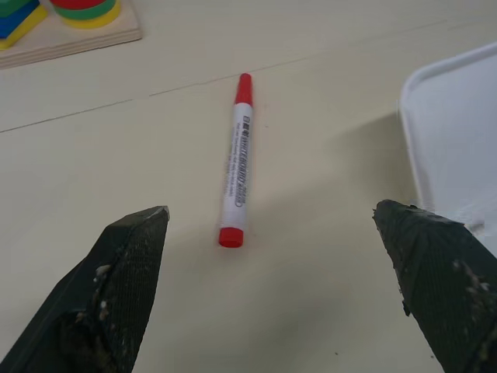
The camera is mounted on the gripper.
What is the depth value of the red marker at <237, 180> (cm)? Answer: 19.2 centimeters
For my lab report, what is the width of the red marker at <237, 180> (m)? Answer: 0.013 meters
